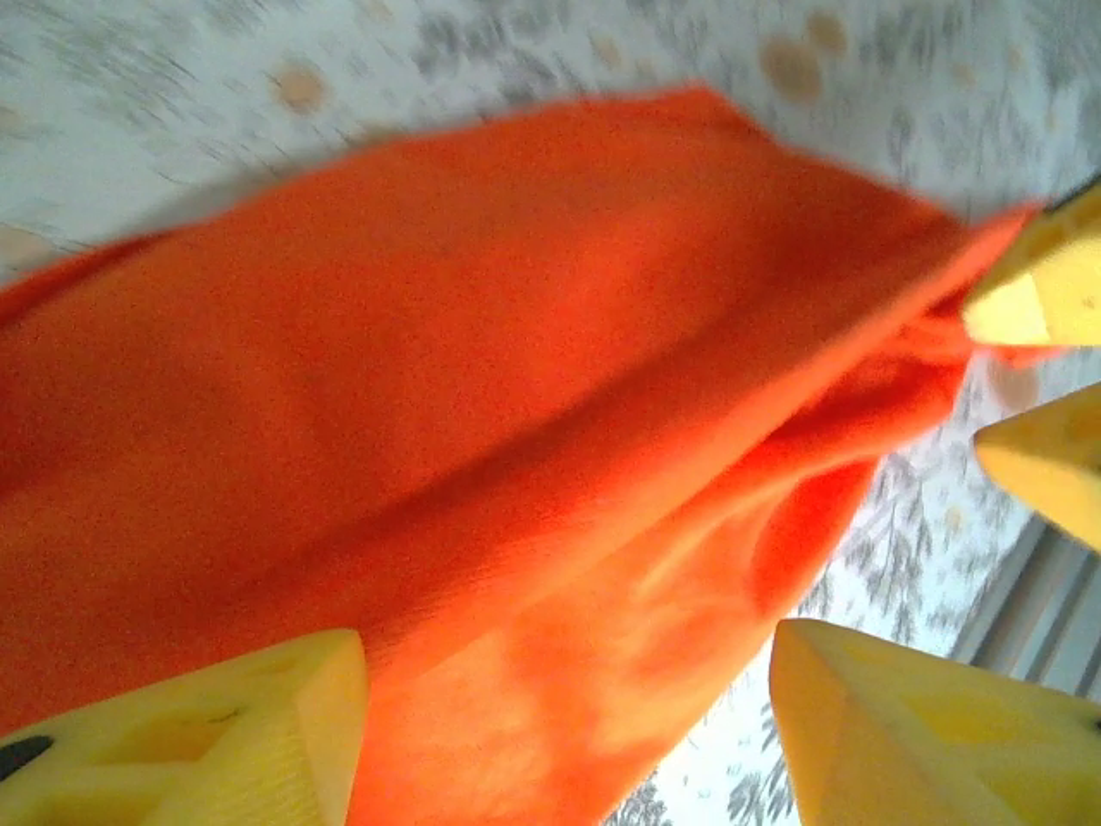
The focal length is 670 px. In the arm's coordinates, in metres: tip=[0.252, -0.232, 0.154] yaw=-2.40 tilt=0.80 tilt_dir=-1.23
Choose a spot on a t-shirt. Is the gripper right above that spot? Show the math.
T-shirt: at (482, 396)
Going straight down, the gripper lands at: (468, 639)
Gap right in the image: about 0.011 m
Gap up in the image: about 0.065 m
Image right, in the arm's axes = (cos(yaw), sin(yaw)) = (cos(-2.40), sin(-2.40)) = (-0.737, -0.675)
Image up, in the arm's axes = (-sin(yaw), cos(yaw)) = (0.675, -0.737)
Move = gap right * image right + gap up * image up = 0.011 * (-0.737, -0.675) + 0.065 * (0.675, -0.737) = (0.036, -0.055) m
Target = tip + move = (0.252, -0.232) + (0.036, -0.055) = (0.288, -0.287) m
Length of the move = sqrt(0.036^2 + (-0.055)^2) = 0.066 m
Lined up (within 0.02 m)? 0.066 >= 0.02, so no
